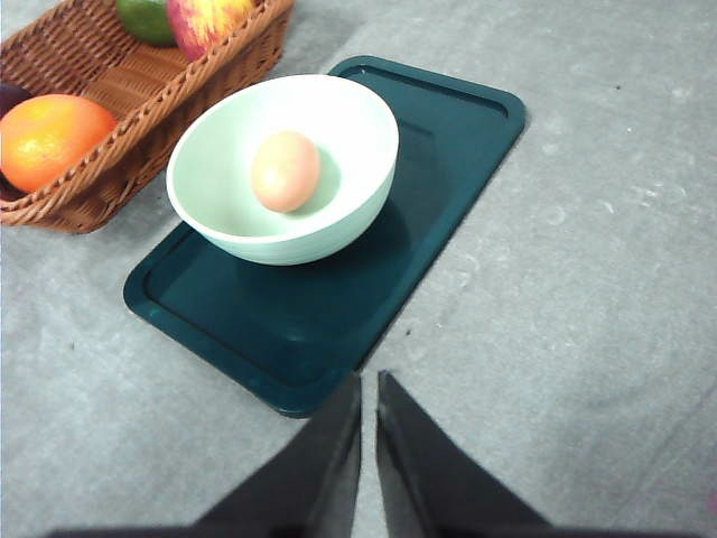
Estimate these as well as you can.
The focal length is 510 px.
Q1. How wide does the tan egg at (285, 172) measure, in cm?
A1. 4

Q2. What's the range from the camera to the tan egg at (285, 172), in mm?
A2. 309

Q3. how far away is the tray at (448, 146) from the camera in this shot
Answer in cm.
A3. 35

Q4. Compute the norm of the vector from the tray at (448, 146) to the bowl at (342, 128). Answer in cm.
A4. 8

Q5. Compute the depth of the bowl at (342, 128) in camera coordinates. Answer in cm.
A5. 33

